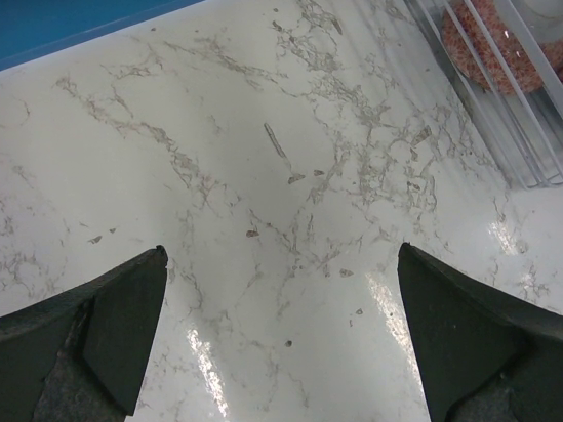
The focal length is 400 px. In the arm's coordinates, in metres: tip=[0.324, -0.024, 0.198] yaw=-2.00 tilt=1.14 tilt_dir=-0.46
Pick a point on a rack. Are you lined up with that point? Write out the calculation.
Rack: pixel (526, 133)
Where the gripper would land if lowered vertically: (268, 287)
Offset right in the image ~ 0.249 m
Offset up in the image ~ 0.145 m
Image right, in the arm's axes = (cos(yaw), sin(yaw)) = (cos(-2.00), sin(-2.00)) = (-0.416, -0.909)
Image up, in the arm's axes = (-sin(yaw), cos(yaw)) = (0.909, -0.416)
Move = offset right * image right + offset up * image up = 0.249 * (-0.416, -0.909) + 0.145 * (0.909, -0.416) = (0.028, -0.287) m
New position = tip + move = (0.324, -0.024) + (0.028, -0.287) = (0.352, -0.311) m
Distance to move = sqrt(0.028**2 + (-0.287)**2) = 0.288 m
Lined up (within 0.02 m)? 0.288 >= 0.02, so no
